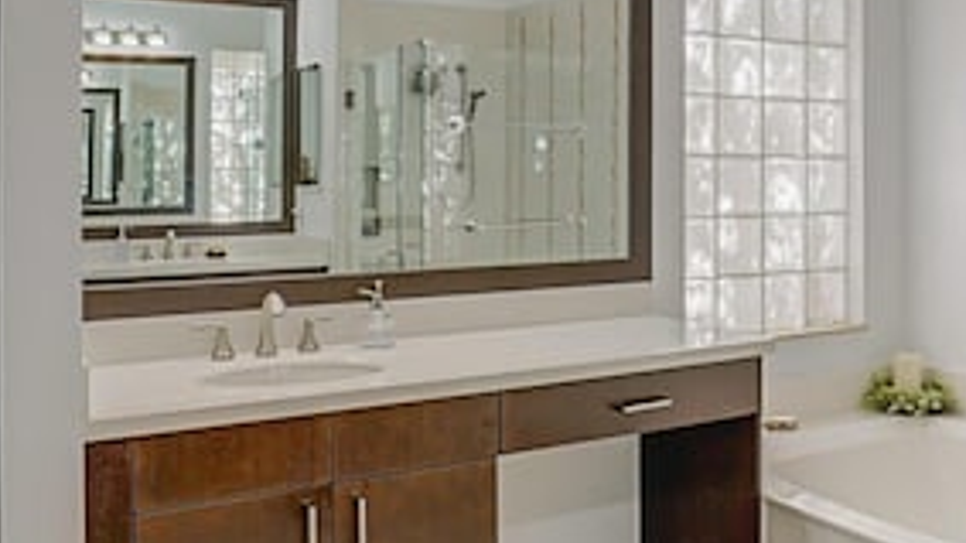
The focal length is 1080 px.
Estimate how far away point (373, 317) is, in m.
2.605
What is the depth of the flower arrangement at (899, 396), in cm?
352.1
